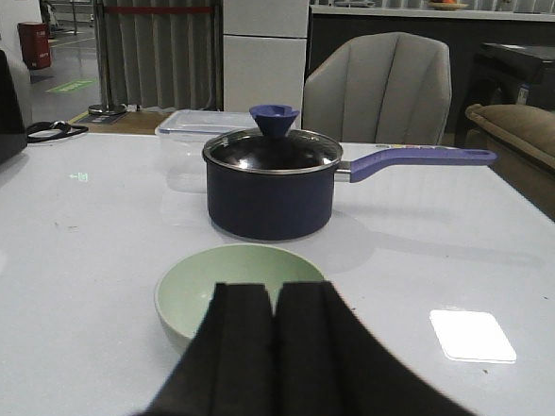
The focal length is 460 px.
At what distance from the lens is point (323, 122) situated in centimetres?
162.7

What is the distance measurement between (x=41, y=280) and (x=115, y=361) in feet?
0.486

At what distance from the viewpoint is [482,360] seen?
1.293 ft

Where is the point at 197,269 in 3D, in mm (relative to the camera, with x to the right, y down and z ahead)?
(-72, 55, 418)

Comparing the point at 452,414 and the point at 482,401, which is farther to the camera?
the point at 482,401

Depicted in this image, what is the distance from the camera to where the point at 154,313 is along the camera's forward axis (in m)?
0.425

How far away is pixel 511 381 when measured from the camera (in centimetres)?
37.5

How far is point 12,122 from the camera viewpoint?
0.720 m

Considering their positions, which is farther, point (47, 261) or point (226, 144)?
point (226, 144)

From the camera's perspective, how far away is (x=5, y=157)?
2.330 feet

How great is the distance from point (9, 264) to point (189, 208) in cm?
22.4

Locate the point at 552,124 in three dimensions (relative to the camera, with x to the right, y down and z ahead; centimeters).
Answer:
(81.2, -24.6, 140.0)

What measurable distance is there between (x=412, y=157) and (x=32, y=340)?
43.7 centimetres

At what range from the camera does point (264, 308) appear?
0.337ft

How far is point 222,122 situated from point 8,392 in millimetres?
497

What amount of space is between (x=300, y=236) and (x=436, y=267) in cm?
15.6

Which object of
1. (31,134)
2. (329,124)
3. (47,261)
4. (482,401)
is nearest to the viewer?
(482,401)

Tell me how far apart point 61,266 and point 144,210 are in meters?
0.149

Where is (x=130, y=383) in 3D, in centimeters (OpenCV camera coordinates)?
(-10.9, 13.0, 35.1)

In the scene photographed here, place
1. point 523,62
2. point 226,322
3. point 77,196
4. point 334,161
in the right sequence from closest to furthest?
point 226,322
point 334,161
point 77,196
point 523,62

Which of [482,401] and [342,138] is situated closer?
[482,401]

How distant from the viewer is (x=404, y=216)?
64.0 centimetres

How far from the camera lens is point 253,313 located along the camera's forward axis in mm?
101
